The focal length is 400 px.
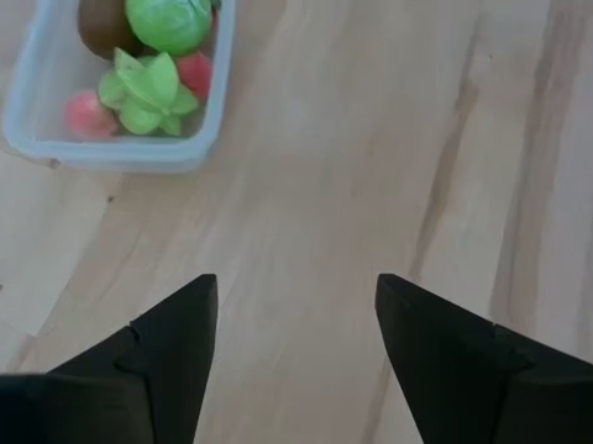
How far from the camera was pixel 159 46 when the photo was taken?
239 mm

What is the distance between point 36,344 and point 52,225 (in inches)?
2.86

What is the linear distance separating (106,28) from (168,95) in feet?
0.246

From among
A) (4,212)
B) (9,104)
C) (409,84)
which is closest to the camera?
(9,104)

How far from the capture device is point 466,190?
25.8cm

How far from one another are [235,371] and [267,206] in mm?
99

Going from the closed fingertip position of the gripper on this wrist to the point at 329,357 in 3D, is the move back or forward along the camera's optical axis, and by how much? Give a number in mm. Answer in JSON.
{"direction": "forward", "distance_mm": 109}

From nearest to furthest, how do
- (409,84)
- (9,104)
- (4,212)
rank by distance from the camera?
(9,104)
(4,212)
(409,84)

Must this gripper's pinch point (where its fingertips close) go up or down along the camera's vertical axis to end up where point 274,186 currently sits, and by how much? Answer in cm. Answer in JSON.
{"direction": "up", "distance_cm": 4.3}

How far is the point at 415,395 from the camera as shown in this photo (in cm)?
8.8

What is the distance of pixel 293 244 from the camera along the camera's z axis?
0.241m

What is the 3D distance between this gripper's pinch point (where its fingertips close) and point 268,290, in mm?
123

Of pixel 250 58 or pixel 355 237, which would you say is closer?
pixel 355 237

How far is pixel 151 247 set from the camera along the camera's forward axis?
236 millimetres

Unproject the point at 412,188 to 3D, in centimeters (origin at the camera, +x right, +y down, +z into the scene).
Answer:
(7.2, -2.1, 25.7)

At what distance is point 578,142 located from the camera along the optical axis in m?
0.274

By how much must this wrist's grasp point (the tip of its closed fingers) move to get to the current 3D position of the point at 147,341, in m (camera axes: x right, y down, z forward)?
(-0.026, 0.000, -0.044)

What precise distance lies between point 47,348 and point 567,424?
0.793 ft

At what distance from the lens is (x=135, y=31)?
239 millimetres

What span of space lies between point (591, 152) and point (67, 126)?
0.333m

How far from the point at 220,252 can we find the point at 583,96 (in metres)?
0.266

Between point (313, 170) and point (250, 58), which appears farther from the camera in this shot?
point (250, 58)

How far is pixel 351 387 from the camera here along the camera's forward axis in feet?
0.701

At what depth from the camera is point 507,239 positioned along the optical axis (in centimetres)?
24.7

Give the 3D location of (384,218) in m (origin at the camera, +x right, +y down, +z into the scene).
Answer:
(0.053, -0.002, 0.249)

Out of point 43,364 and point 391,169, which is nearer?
point 43,364

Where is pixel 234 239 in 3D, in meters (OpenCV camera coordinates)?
(-0.038, 0.011, 0.240)
